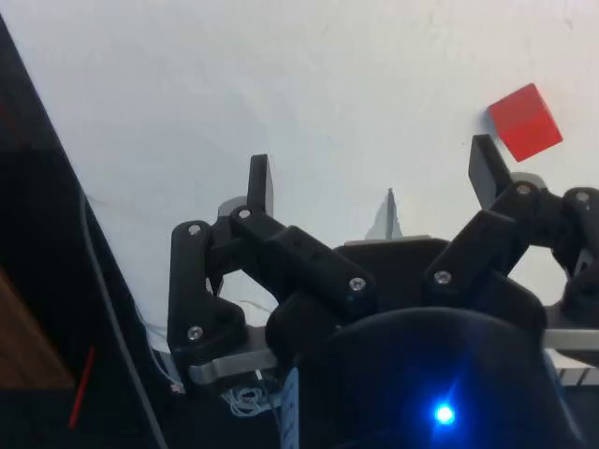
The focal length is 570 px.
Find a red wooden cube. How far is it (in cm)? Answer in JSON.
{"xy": [525, 123], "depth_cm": 56.2}
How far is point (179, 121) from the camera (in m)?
0.631
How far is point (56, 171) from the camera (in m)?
1.280
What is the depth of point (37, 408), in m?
1.172
